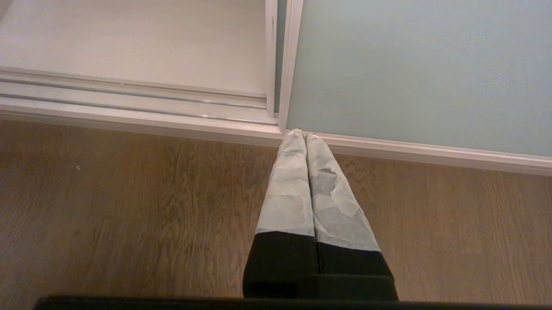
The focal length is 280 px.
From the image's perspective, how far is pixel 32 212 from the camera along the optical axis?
2.185 ft

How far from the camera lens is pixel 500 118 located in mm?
519

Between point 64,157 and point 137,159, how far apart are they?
7.31 inches

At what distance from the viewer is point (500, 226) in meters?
0.72

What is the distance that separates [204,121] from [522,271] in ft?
2.88

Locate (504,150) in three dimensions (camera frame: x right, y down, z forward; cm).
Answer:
(53.4, -1.5, 64.9)

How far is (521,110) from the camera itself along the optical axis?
49.0 centimetres

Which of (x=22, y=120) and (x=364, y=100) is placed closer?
(x=364, y=100)

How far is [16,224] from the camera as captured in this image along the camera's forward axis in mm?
656

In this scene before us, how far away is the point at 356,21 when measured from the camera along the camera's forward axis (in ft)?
1.11

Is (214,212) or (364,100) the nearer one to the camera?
(364,100)

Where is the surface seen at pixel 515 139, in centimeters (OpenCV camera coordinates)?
(51.7, -3.6, 59.7)

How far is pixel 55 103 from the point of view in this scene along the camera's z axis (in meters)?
0.69

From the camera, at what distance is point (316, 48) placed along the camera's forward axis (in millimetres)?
387

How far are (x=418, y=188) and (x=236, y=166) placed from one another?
48.6 cm

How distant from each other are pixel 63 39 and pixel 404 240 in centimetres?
103.7

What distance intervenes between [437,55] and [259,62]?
458 millimetres

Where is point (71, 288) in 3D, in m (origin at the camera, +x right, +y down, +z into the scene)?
(-0.459, 0.294, 0.611)

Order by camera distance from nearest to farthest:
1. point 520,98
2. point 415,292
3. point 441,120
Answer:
point 520,98 → point 441,120 → point 415,292

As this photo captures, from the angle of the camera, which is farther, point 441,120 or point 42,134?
point 42,134

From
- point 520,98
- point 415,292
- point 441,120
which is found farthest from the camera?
point 415,292

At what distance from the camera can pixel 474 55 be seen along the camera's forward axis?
1.229ft

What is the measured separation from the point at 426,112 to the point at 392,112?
60 mm
